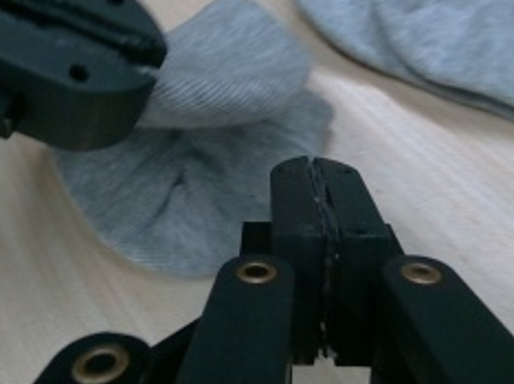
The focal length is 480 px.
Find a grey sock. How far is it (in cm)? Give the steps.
Pixel: (168, 189)
Endpoints: (106, 244), (298, 45)
Size in the image = sqrt((298 - 106)^2 + (244 - 45)^2) = 277 px
True size: about 7.5 cm
Distance from the camera = focal length * true size / size in the image = 480 * 7.5 / 277 = 13.0 cm
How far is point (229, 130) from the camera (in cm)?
13.8
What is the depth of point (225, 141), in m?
0.137
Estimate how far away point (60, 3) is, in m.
0.074
